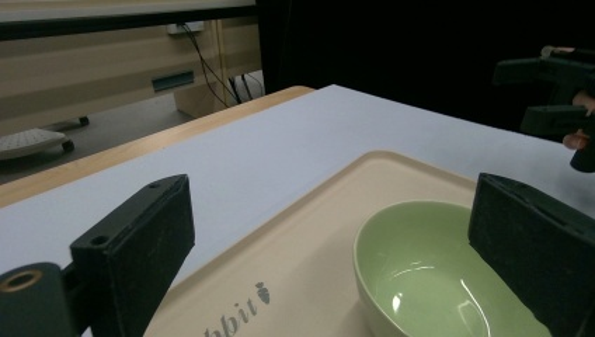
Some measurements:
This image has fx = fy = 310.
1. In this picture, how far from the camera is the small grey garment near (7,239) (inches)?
Not in this picture.
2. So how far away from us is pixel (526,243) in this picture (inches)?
2.9
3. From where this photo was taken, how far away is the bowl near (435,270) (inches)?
9.2
